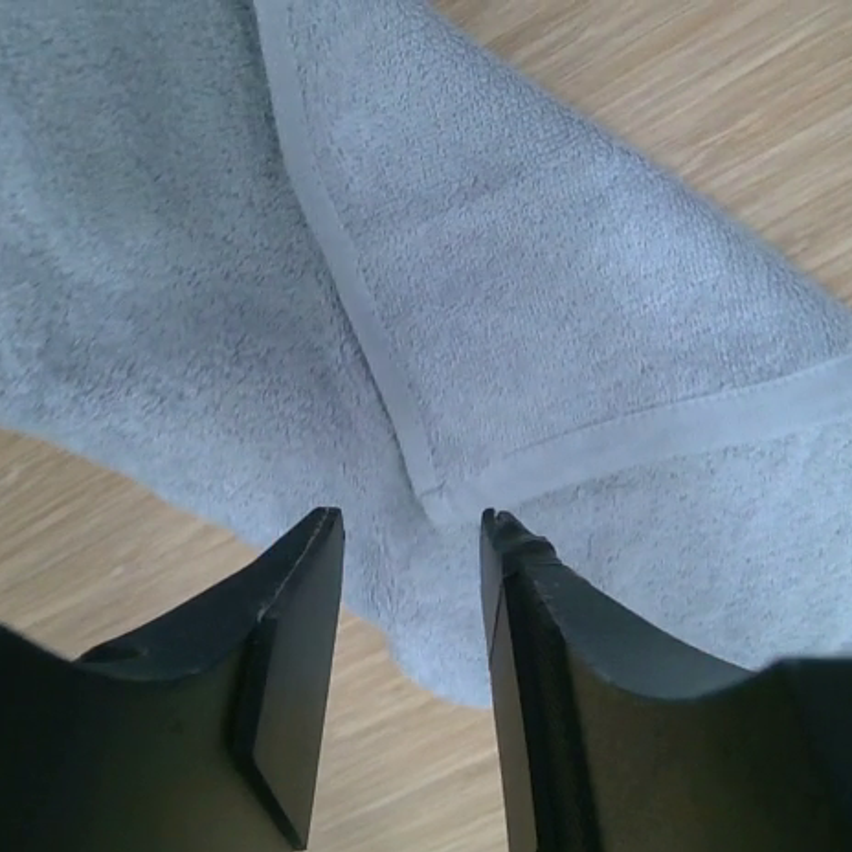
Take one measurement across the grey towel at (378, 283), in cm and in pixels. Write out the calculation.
Real size ~ 13.9 cm
Edge pixels: (233, 528), (505, 69)
Size in the image = sqrt((505 - 233)**2 + (528 - 69)**2) = 534 px
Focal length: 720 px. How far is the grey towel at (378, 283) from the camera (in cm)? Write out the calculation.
Depth = focal length * real size / size in the image = 720 * 13.9 / 534 = 18.7 cm
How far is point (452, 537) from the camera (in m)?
0.21
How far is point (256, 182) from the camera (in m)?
0.17
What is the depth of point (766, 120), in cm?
18.5
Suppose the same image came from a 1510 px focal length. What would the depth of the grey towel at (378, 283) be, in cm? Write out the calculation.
Depth = focal length * real size / size in the image = 1510 * 13.9 / 534 = 39.3 cm
